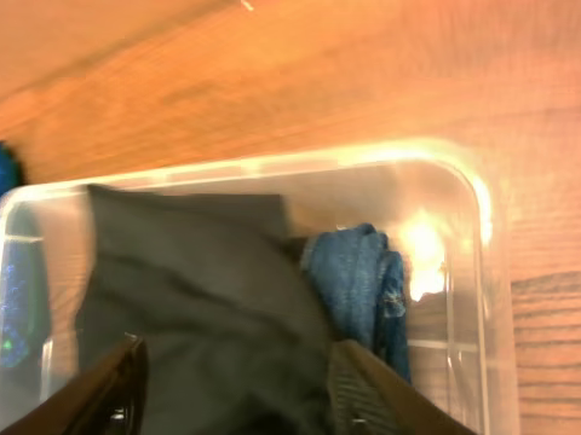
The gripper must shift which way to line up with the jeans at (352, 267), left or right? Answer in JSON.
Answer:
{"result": "right"}
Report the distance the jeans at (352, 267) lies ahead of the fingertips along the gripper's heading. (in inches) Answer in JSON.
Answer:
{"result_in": 4.0}
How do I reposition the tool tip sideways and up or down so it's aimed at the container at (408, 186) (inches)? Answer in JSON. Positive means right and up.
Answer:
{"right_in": 2.6, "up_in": 0.7}
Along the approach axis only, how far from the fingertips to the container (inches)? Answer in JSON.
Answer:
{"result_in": 2.8}
